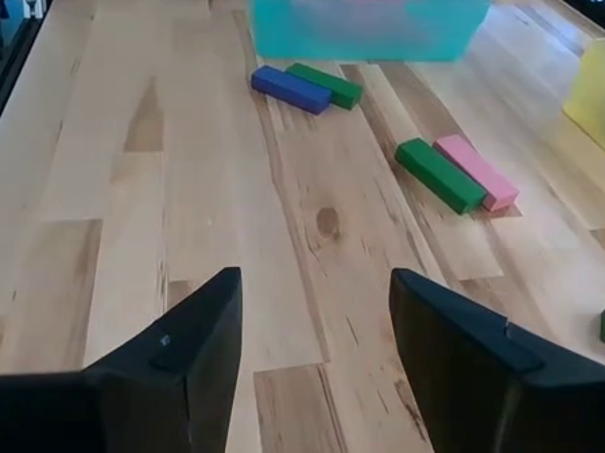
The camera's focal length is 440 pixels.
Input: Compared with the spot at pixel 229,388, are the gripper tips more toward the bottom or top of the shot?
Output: The gripper tips are nearer the top of the shot than the spot at pixel 229,388.
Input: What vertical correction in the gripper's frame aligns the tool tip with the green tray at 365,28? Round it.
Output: Go 0.07 m up.
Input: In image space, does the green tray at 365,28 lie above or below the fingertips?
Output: In the image, the green tray at 365,28 is above the fingertips.
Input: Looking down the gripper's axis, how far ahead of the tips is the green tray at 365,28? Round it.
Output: I'd say 0.40 m.
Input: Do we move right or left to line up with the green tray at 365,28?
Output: Confirmed: right.
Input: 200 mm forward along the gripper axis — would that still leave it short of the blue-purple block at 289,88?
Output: Yes
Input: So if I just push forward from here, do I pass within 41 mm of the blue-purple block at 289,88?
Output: Yes
